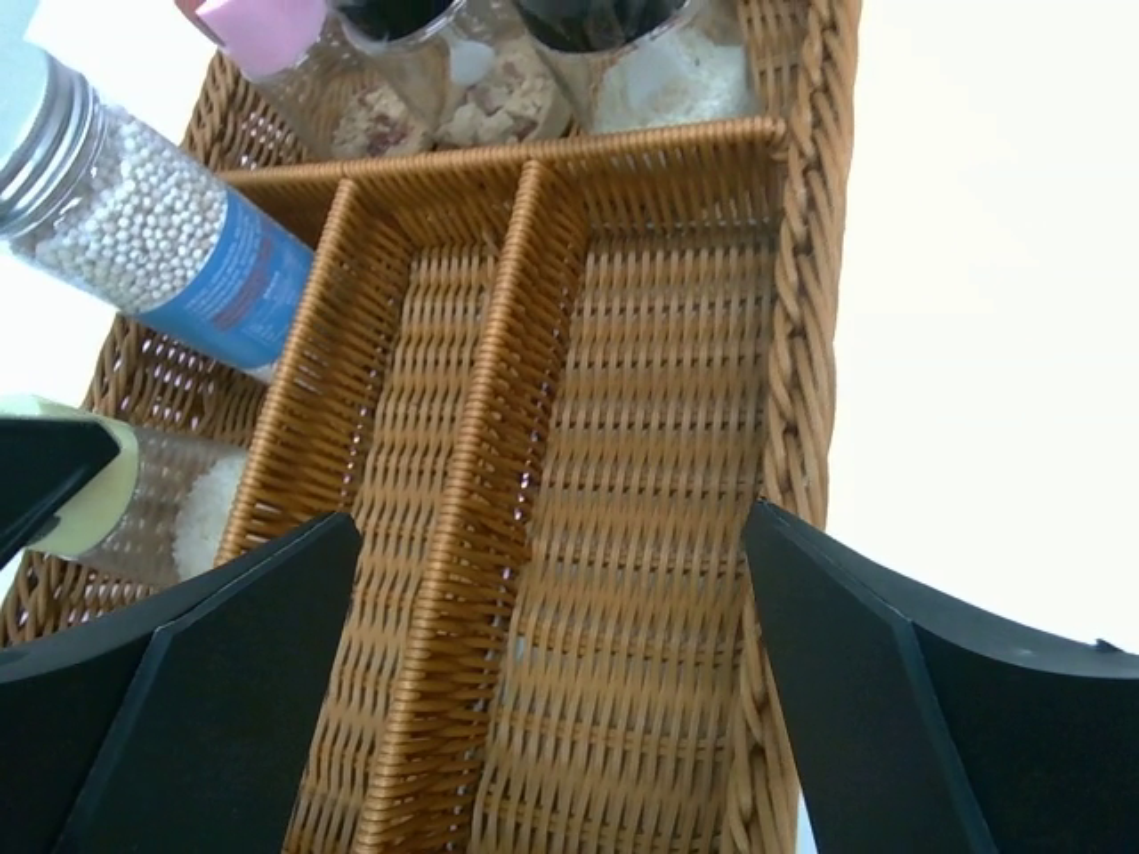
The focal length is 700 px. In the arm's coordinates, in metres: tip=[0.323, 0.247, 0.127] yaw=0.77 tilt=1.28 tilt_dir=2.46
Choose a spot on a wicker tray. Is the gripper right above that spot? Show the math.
Wicker tray: pixel (559, 356)
Where the gripper would land: (669, 592)
Offset right in the picture ≈ -0.034 m
Offset up in the picture ≈ 0.090 m
Picture right, in the arm's axes = (cos(yaw), sin(yaw)) = (cos(0.77), sin(0.77)) = (0.718, 0.696)
Picture up, in the arm's axes = (-sin(yaw), cos(yaw)) = (-0.696, 0.718)
Move = offset right × picture right + offset up × picture up = -0.034 × (0.718, 0.696) + 0.090 × (-0.696, 0.718) = (-0.087, 0.041) m
New position = tip + move = (0.323, 0.247) + (-0.087, 0.041) = (0.236, 0.288) m
Length of the move = √((-0.087)² + 0.041²) = 0.096 m
Lined up (within 0.02 m)? 0.096 ≥ 0.02, so no
